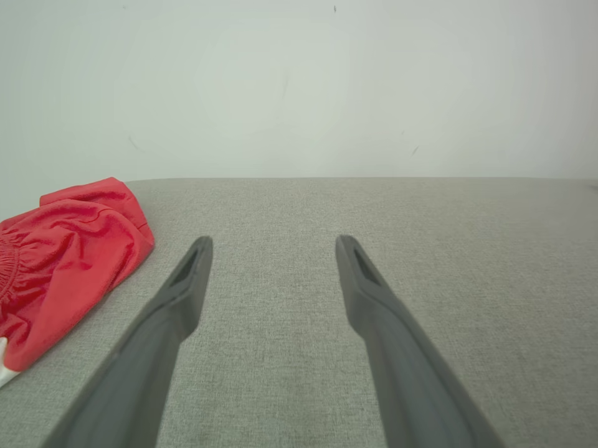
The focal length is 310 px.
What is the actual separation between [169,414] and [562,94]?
0.84m

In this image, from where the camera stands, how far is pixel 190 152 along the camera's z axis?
61.9 cm

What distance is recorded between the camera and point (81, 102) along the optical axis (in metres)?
0.56

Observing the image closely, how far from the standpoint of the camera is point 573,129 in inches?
25.60

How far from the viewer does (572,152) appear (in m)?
0.67

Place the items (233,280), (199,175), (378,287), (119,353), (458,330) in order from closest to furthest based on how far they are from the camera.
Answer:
(119,353) < (378,287) < (458,330) < (233,280) < (199,175)

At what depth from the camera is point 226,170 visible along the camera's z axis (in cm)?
64.2

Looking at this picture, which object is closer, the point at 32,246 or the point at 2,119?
the point at 32,246

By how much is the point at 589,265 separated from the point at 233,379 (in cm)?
34.0

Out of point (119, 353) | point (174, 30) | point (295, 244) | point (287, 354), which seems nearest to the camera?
point (119, 353)

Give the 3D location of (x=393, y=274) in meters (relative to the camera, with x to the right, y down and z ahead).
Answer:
(0.083, 0.045, 0.270)

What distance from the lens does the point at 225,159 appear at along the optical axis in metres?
0.63

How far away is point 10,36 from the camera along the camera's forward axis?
1.627 ft

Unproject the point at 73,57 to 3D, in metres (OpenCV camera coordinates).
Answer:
(-0.426, -0.319, 0.525)

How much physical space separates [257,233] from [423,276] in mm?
165

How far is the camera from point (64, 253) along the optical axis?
0.25 meters

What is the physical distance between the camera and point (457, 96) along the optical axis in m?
0.61

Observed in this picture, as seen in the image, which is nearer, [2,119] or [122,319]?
[122,319]

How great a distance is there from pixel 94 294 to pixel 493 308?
32.0 centimetres

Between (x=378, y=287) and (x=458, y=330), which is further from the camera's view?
(x=458, y=330)

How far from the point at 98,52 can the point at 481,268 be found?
69.6 centimetres

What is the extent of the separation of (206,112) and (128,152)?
0.634ft

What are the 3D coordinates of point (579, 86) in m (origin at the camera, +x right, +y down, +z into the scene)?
(0.550, -0.271, 0.612)
